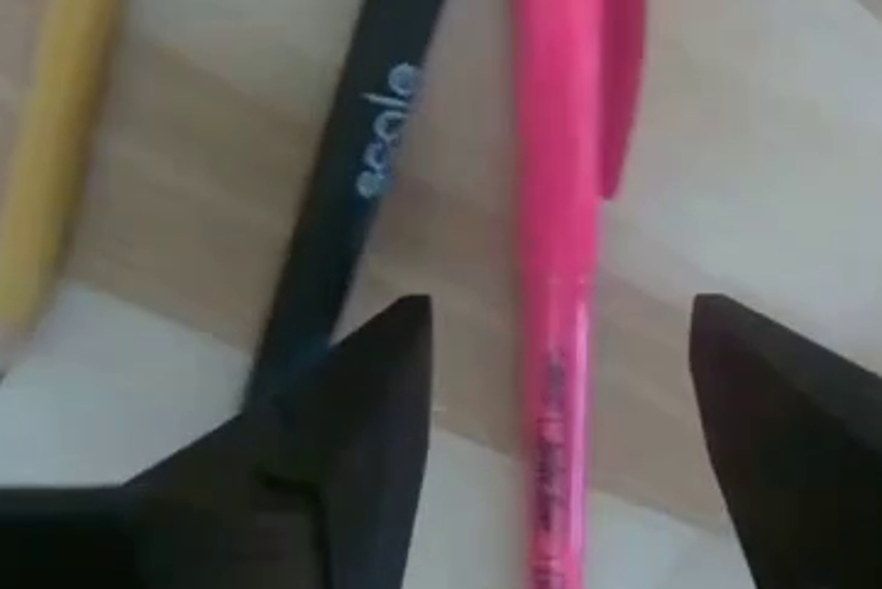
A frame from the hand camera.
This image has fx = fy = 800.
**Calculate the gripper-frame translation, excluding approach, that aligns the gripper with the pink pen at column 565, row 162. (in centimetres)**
0.0 to the left, 2.2 up

